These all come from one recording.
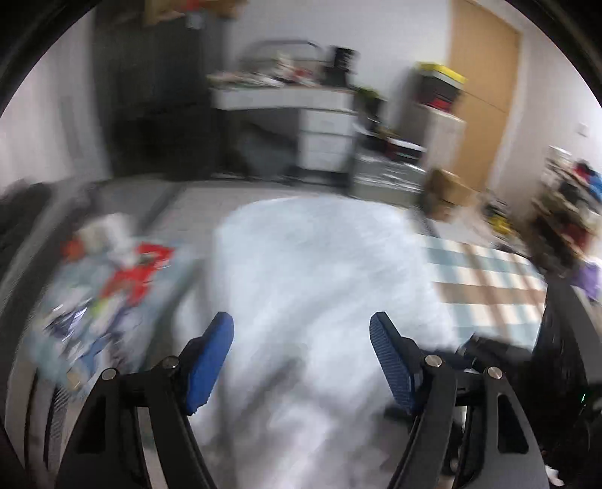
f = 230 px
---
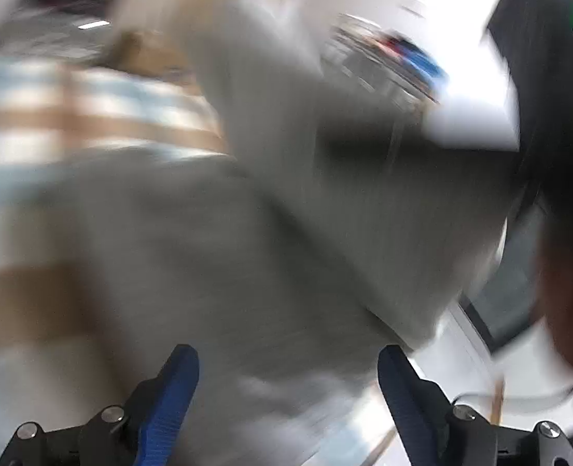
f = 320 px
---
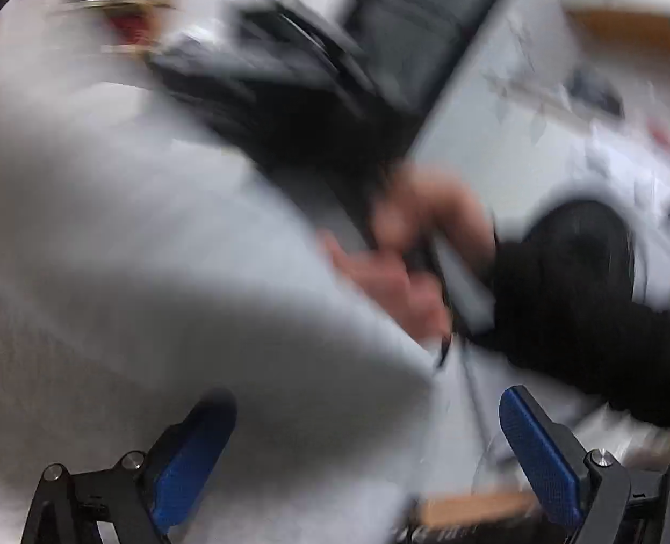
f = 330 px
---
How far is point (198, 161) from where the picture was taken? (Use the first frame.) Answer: 137 centimetres
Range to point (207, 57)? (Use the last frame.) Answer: 8 centimetres
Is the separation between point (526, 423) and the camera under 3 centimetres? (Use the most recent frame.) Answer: No
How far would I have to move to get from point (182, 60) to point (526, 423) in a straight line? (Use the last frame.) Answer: 15 centimetres
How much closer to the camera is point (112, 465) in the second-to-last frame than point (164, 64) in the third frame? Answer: 3 centimetres
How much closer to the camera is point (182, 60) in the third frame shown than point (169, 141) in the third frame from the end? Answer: 116 centimetres
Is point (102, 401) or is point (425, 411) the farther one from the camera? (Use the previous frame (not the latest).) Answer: Point (102, 401)
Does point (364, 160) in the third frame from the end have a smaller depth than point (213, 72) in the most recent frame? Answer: No
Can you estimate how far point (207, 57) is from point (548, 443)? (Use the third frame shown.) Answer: 15 centimetres
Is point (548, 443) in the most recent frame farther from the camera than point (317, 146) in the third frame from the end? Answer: No
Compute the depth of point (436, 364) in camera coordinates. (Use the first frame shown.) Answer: 7 centimetres
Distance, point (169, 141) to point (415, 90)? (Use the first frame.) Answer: 186 centimetres
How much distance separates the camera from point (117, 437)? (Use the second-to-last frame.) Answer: 6 centimetres
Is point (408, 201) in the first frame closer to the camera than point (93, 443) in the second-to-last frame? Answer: No
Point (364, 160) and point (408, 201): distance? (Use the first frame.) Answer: 41 centimetres
